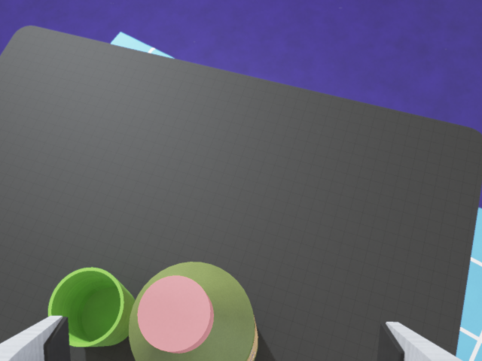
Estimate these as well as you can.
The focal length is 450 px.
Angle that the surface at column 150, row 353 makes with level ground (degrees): 58
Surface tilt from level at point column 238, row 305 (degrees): 58
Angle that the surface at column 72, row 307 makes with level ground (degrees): 86
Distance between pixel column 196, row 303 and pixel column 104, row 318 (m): 0.17
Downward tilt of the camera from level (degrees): 66
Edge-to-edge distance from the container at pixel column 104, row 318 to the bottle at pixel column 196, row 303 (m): 0.02
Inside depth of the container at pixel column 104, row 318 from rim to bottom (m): 0.04
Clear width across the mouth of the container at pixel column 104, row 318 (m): 0.05
